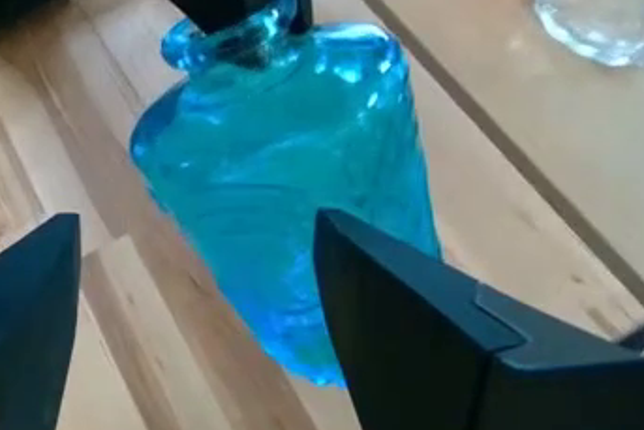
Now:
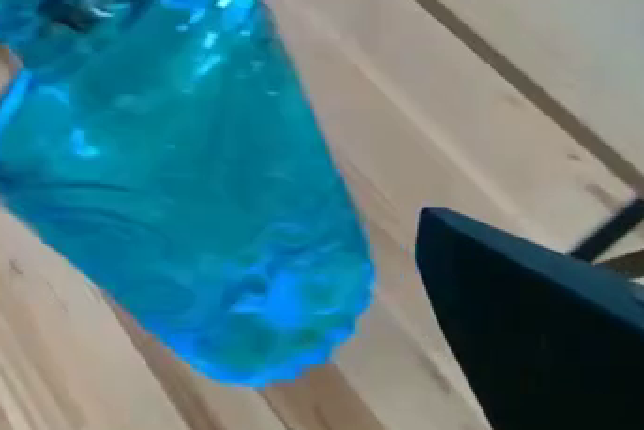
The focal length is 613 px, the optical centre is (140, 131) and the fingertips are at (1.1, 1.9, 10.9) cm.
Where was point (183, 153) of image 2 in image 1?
[326, 183]
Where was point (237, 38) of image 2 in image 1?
[393, 100]
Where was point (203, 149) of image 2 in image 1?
[344, 183]
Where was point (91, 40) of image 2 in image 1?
[259, 79]
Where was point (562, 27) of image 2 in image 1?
[595, 154]
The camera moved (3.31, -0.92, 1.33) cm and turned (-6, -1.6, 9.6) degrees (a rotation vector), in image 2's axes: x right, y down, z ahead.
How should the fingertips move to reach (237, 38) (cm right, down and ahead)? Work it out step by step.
In image 1: (393, 100)
Lens distortion: small
Without the rotation = (393, 100) rotated by (6, 1.6, -9.6) degrees = (403, -10)
Parallax in x = 403 − 237 = 166 px
Pixels from centre = 403 − 140 = 263 px
Depth = (focal length × move right − pixels from centre × move ahead) ÷ parallax = (613 × 3.31 − 263 × 1.33) ÷ 166 = (2029.03 − 349.79) ÷ 166 = 1679.24 ÷ 166 = 10.1 cm
Right of the camera = (x − centre x) × depth ÷ focal length = (237 − 140) × 10.1 ÷ 613 = 1.6 cm
Down from the camera = (y − centre y) × depth ÷ focal length = (38 − 131) × 10.1 ÷ 613 = -1.5 cm
From the fingertips = (right, down, depth) − fingertips = (1.6, -1.5, 10.1) − (1.1, 1.9, 10.9) = (0.5, -3.4, -0.8) cm
Between the fingers? no
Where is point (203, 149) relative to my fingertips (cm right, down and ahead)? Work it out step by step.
In image 1: (344, 183)
Lens distortion: small
Without the rotation = (344, 183) rotated by (6, 1.6, -9.6) degrees = (364, 83)
Parallax in x = 364 − 203 = 161 px
Pixels from centre = 364 − 140 = 224 px
Depth = (focal length × move right − pixels from centre × move ahead) ÷ parallax = (613 × 3.31 − 224 × 1.33) ÷ 161 = (2029.03 − 297.92) ÷ 161 = 1731.11 ÷ 161 = 10.8 cm
Right of the camera = (x − centre x) × depth ÷ focal length = (203 − 140) × 10.8 ÷ 613 = 1.1 cm
Down from the camera = (y − centre y) × depth ÷ focal length = (149 − 131) × 10.8 ÷ 613 = 0.3 cm
From the fingertips = (right, down, depth) − fingertips = (1.1, 0.3, 10.8) − (1.1, 1.9, 10.9) = (0.0, -1.6, -0.1) cm
Between the fingers? maybe
